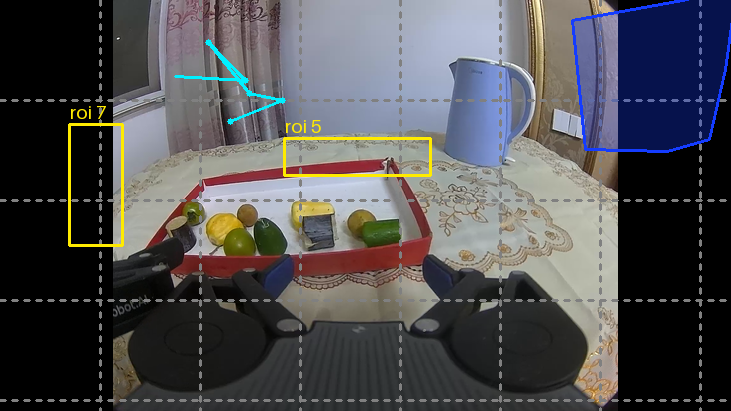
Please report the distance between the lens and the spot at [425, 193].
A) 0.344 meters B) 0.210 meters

A

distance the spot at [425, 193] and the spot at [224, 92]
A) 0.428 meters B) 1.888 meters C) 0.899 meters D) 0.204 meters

C

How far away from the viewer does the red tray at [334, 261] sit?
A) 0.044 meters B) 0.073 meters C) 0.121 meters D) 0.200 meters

D

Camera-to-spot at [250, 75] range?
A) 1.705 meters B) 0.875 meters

B

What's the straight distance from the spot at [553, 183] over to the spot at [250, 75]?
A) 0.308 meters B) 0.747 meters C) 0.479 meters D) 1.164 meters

D

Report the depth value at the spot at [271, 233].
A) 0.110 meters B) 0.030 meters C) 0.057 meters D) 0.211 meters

D

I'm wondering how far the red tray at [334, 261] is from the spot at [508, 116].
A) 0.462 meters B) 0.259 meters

A

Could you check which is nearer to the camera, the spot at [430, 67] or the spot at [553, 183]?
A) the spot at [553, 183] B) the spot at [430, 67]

A

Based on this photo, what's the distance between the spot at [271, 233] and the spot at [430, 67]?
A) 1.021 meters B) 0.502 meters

A

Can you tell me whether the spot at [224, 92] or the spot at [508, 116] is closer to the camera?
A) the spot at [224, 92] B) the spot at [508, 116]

B

